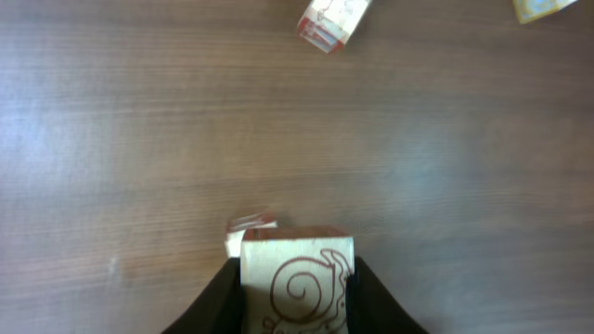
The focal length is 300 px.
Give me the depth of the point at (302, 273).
8.6 centimetres or so.
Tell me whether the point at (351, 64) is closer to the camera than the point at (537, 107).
yes
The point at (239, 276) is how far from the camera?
The point at (239, 276) sits about 8.5 centimetres away.
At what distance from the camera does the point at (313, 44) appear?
The depth is 20.9 centimetres.
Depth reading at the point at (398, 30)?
Approximately 22.3 centimetres.
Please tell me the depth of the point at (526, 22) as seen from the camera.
Approximately 24.8 centimetres.
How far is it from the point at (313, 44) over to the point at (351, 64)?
About 3.1 centimetres, straight-line.
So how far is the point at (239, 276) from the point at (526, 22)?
30.4 centimetres or so.
